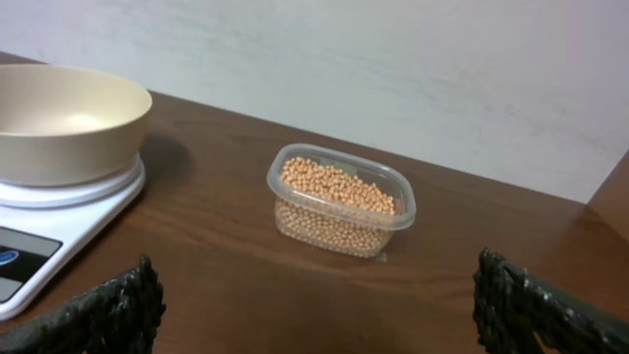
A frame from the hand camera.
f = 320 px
1. Someone sees this photo reflected in a mirror. Which half, left or right, should they look at to find the part of the bowl @ (73,108)?
right
2. Is the bowl @ (73,108) closest to the left or right edge of the photo?
left
